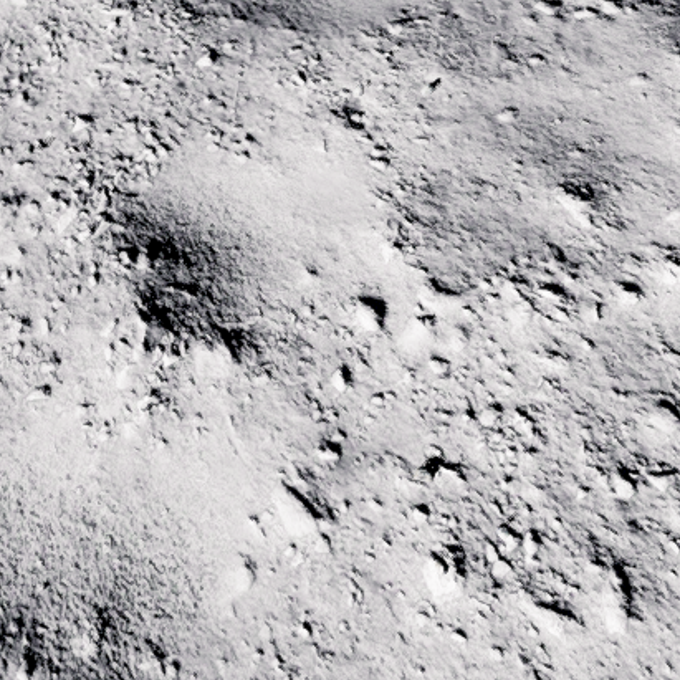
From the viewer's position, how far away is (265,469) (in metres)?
1.41

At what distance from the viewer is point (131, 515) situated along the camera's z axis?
1.42 meters

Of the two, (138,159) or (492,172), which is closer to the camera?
(492,172)

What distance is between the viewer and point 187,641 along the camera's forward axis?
1312 millimetres

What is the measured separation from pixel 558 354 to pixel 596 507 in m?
0.37

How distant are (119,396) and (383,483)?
770 millimetres

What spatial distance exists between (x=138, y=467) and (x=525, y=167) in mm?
1400

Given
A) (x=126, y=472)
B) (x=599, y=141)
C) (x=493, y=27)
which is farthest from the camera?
(x=493, y=27)

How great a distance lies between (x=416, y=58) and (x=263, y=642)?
1.78 metres

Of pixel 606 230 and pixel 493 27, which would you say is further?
pixel 493 27

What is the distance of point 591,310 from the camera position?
4.63ft

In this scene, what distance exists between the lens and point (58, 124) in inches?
74.4

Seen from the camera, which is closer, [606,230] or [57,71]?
[606,230]

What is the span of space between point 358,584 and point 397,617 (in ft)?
0.36

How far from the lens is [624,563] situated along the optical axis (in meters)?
1.24

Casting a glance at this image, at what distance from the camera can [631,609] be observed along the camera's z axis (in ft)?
3.98

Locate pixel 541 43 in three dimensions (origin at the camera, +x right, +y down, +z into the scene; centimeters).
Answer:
(69, -102, 170)

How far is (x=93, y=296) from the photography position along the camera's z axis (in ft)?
5.37

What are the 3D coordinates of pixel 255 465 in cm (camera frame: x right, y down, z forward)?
(-22, 31, 141)

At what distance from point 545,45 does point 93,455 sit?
190 cm

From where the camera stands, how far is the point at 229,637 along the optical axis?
1302 mm

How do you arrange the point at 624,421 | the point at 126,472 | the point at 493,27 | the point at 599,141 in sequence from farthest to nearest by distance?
the point at 493,27 > the point at 599,141 > the point at 126,472 > the point at 624,421

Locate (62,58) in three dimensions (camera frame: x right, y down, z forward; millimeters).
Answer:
(-1109, -1129, 2001)
